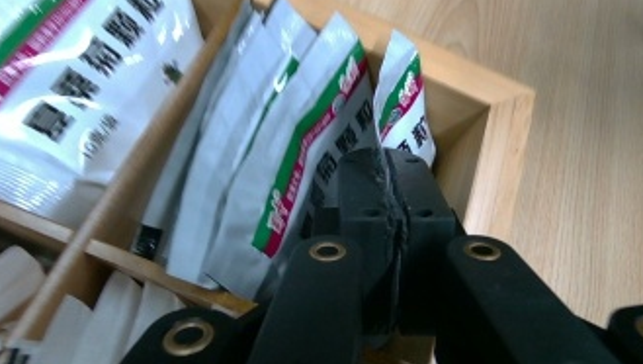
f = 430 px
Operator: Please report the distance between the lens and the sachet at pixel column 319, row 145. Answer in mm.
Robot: Estimated at 100 mm.
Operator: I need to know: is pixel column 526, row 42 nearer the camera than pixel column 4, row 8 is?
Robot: No
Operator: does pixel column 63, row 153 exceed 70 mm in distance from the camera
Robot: Yes
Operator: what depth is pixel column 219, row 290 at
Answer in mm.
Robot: It's 79 mm away.
